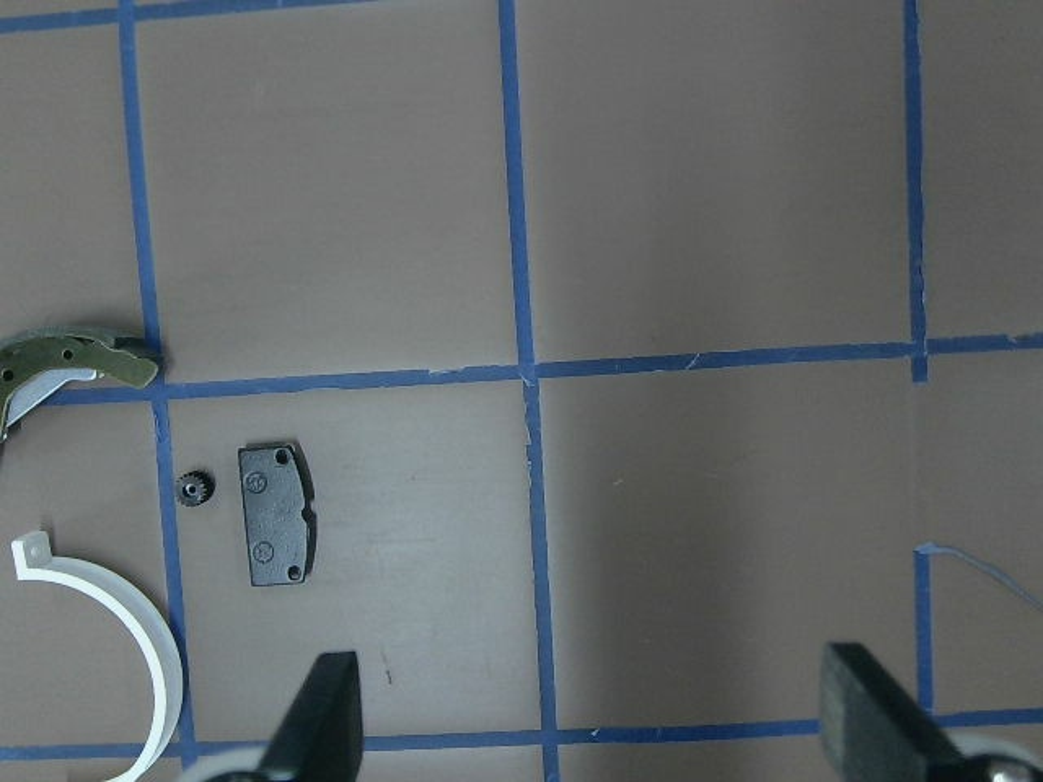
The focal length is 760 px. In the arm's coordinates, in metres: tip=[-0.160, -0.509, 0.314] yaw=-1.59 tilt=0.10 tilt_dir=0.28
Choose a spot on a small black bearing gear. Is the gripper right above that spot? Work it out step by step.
Small black bearing gear: pixel (193, 489)
Where the gripper would land: (565, 475)
Offset right in the picture ≈ -0.239 m
Offset up in the picture ≈ -0.006 m
Picture right, in the arm's axes = (cos(yaw), sin(yaw)) = (cos(-1.59), sin(-1.59)) = (-0.019, -1.000)
Picture up, in the arm's axes = (-sin(yaw), cos(yaw)) = (1.000, -0.019)
Move = offset right × picture right + offset up × picture up = -0.239 × (-0.019, -1.000) + (-0.006) × (1.000, -0.019) = (-0.001, 0.239) m
Target = tip + move = (-0.160, -0.509) + (-0.001, 0.239) = (-0.161, -0.270) m
Distance to move = √((-0.001)² + 0.239²) = 0.239 m
Lined up (within 0.02 m)? 0.239 ≥ 0.02, so no
